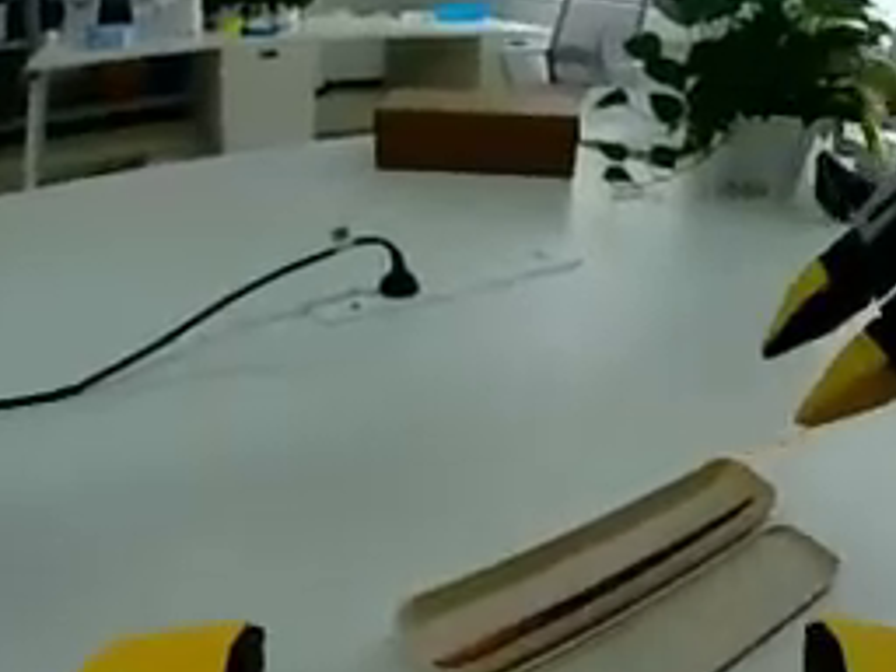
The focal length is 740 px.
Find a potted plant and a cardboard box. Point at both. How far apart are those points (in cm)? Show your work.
Potted plant: pixel (778, 64), depth ~ 101.2 cm
Cardboard box: pixel (523, 134), depth ~ 105.3 cm
Offset across the image ~ 38.5 cm
Depth offset = 105.3 - 101.2 = 4.1 cm
Straight-line distance = sqrt(offset across the image**2 + depth offset**2) = sqrt(38.5**2 + 4.1**2) = 38.7 cm
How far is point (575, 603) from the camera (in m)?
0.36
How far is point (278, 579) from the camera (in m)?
0.36
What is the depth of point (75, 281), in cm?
65.6
